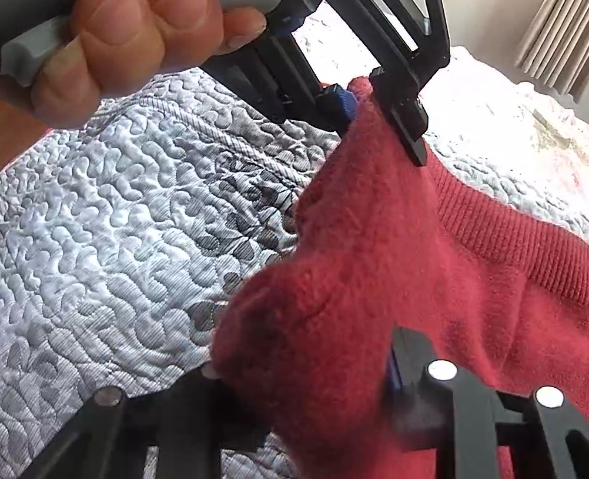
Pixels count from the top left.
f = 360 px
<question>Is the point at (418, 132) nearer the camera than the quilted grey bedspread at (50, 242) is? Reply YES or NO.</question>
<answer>YES</answer>
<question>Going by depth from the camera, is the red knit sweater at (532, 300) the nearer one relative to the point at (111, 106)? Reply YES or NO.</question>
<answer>YES</answer>
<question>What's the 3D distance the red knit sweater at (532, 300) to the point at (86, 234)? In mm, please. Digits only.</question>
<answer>397</answer>
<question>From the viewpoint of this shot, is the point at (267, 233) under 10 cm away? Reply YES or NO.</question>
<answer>NO</answer>
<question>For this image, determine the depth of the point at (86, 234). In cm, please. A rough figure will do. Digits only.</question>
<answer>29</answer>
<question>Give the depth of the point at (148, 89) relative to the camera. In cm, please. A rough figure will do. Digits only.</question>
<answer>41</answer>
